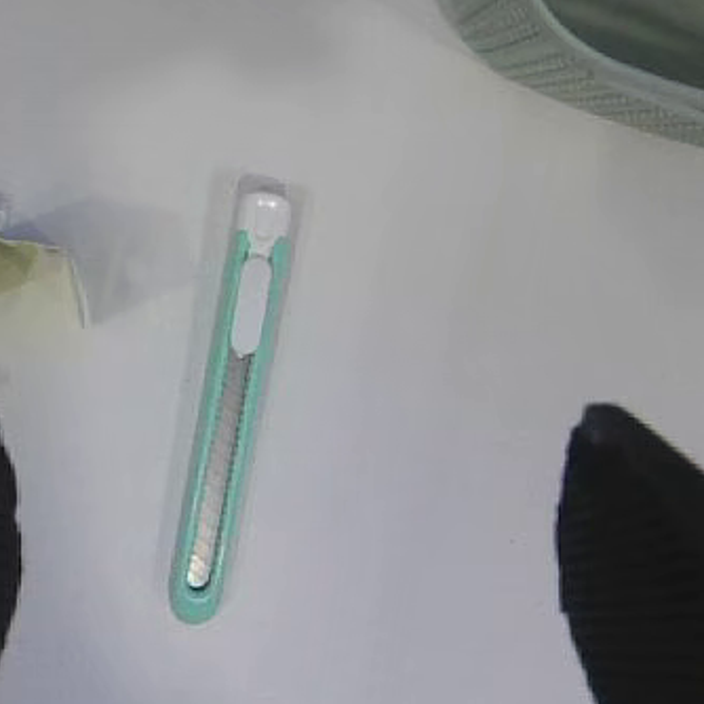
Prompt: From the jaws, how far left or right is the teal knife at (230, 409) (millimetres)? Count left as positive.
Response: 13

Prompt: How far ahead, along the approach direction, is the teal knife at (230, 409) from the gripper fingers (millimetres)?
Response: 157

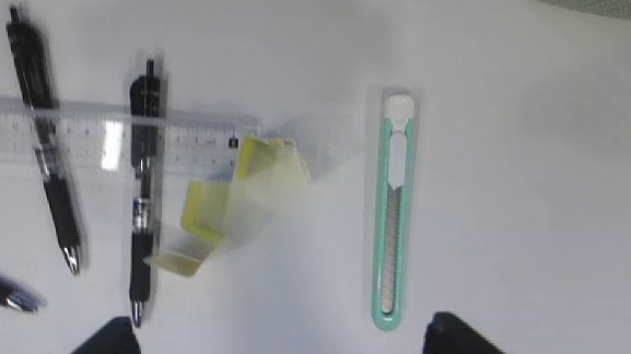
Prompt: From the jaws, how far left or right is the yellow waste paper at (226, 199) (millimetres)? Use signs: + is left.
Response: 26

Prompt: How far ahead, along the approach direction, is the yellow waste paper at (226, 199) from the gripper fingers (millimetres)?
Response: 182

